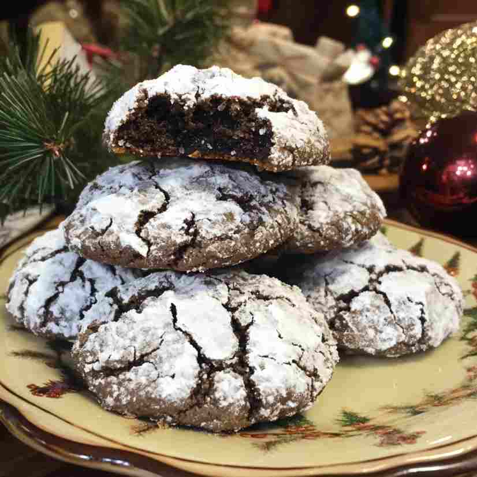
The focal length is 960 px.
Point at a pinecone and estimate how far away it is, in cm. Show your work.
Location: (383, 137)
Opposite edges: (365, 171), (401, 102)
Size in the image = √((401 − 365)² + (171 − 102)²) = 78 px
Physical size ≈ 4.1 cm
Depth = focal length × physical size ÷ size in the image = 960 × 4.1 ÷ 78 = 50.5 cm
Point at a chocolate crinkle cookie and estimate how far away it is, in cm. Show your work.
Location: (206, 350)
Opposite edges: (74, 346), (335, 353)
Size in the image = √((335 − 74)² + (353 − 346)²) = 261 px
Physical size ≈ 7.1 cm
Depth = focal length × physical size ÷ size in the image = 960 × 7.1 ÷ 261 = 26.1 cm
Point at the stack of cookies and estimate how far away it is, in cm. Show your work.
Location: (208, 252)
Opposite edges: (34, 242), (457, 287)
Size in the image = √((457 − 34)² + (287 − 242)²) = 425 px
Physical size ≈ 12.1 cm
Depth = focal length × physical size ÷ size in the image = 960 × 12.1 ÷ 425 = 27.3 cm
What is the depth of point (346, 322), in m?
0.298
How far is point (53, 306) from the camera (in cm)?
29.2
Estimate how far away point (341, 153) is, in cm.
50.3
